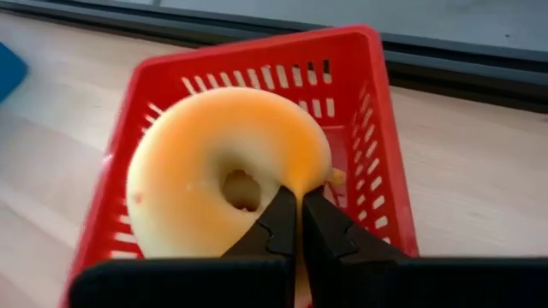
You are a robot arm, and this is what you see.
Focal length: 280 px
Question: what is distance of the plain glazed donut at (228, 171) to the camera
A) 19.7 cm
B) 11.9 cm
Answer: B) 11.9 cm

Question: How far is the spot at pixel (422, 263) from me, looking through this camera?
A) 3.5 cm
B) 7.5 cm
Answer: A) 3.5 cm

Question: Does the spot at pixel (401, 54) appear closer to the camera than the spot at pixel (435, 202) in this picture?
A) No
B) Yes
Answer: A) No

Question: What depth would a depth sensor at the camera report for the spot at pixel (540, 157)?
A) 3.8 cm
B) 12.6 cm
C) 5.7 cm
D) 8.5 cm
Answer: B) 12.6 cm

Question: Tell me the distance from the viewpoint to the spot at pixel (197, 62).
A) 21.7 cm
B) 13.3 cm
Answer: B) 13.3 cm

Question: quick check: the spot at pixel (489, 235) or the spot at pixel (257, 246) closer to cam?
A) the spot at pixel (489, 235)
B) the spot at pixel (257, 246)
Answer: B) the spot at pixel (257, 246)

